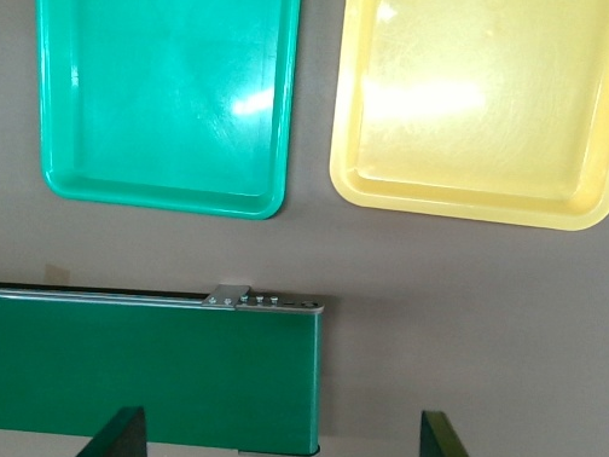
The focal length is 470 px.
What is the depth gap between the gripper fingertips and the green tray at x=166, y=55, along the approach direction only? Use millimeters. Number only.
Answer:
326
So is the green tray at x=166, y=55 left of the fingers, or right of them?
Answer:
left
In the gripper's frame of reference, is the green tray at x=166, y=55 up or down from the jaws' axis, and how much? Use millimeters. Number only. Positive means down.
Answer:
-218
